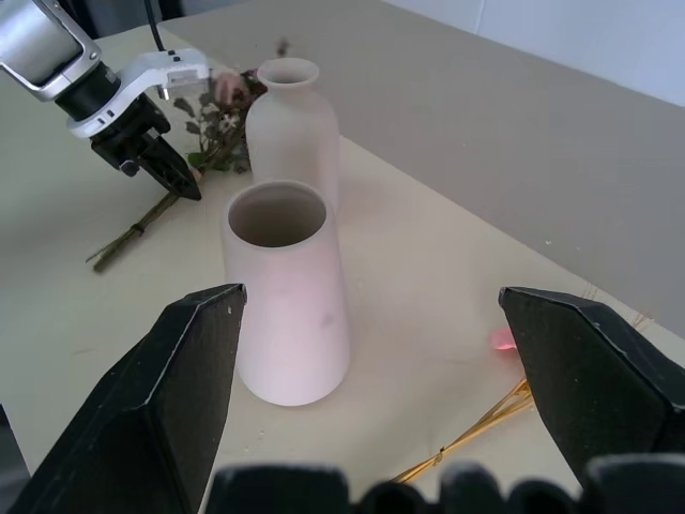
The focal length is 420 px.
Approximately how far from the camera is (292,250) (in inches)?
7.55

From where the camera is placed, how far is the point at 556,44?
2.111ft

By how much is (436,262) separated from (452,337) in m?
0.076

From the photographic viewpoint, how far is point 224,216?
0.206 metres

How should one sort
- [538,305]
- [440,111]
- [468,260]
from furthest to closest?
[440,111] → [468,260] → [538,305]

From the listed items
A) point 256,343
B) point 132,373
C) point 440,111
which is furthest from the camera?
point 440,111

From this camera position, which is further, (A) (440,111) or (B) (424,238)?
(A) (440,111)

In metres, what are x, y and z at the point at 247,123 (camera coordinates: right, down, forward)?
(-0.070, -0.103, 0.333)

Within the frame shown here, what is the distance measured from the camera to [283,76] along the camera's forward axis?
0.323 meters

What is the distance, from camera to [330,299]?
227mm

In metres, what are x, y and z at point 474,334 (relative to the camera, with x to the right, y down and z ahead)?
(0.103, 0.060, 0.321)

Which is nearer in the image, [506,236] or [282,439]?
[282,439]

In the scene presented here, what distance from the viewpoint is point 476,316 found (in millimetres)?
332

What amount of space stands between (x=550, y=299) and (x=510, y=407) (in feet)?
0.713

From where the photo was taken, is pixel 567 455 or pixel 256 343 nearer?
pixel 567 455

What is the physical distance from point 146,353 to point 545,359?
0.075 m

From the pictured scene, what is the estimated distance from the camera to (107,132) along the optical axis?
1.113ft

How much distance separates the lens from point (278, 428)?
26.7 cm

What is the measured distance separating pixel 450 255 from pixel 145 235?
0.276 metres

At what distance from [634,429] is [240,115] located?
44.1 cm

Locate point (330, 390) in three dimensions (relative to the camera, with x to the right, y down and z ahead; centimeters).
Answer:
(-0.5, 8.8, 27.7)

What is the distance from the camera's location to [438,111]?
1.803ft

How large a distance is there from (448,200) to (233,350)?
0.366m
